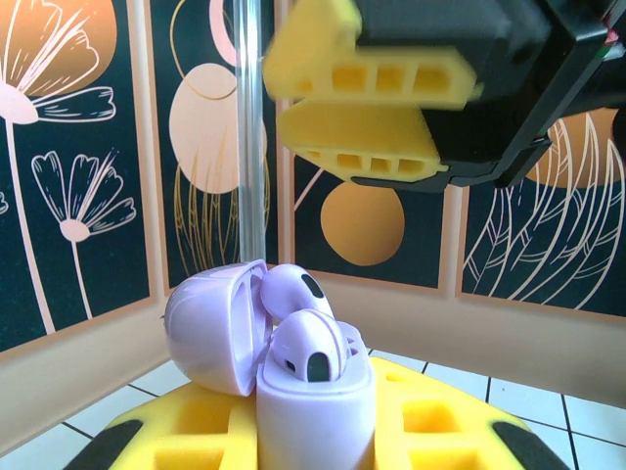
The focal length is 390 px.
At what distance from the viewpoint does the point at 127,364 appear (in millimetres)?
633

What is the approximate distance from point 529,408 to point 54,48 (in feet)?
2.65

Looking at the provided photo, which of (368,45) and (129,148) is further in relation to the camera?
(129,148)

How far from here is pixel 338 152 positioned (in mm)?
144

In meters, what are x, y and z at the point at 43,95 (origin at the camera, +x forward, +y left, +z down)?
(0.486, 0.340, -0.180)

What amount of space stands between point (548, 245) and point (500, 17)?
24.76 inches

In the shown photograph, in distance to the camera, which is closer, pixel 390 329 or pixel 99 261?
pixel 99 261

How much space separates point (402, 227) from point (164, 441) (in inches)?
27.59

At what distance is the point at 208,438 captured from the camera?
0.06m

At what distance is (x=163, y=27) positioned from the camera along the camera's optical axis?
0.64 m

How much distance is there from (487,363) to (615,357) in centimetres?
18.9

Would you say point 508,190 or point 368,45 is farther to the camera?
point 508,190

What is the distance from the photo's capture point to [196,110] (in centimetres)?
71.8

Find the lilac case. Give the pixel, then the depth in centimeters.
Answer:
(308, 411), 6.1 centimeters

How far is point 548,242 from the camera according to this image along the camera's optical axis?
24.48 inches

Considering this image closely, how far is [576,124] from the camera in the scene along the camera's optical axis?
577 mm

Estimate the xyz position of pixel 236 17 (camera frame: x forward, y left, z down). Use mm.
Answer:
(782, 153, -448)

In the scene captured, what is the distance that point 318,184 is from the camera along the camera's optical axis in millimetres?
801
